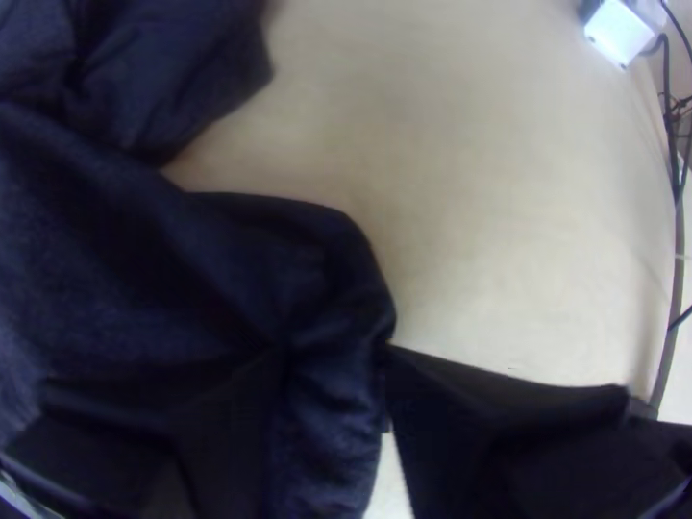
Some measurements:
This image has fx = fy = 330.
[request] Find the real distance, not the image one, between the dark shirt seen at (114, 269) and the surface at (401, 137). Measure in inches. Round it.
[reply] About 5 in apart.
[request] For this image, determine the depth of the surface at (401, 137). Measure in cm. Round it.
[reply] It's about 14 cm away.
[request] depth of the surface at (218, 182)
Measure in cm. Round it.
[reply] I'd estimate 13 cm.
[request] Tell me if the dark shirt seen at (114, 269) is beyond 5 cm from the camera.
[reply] yes
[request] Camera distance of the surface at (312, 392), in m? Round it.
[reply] 0.11 m.
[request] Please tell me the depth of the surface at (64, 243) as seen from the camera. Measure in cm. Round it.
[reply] I'd estimate 10 cm.
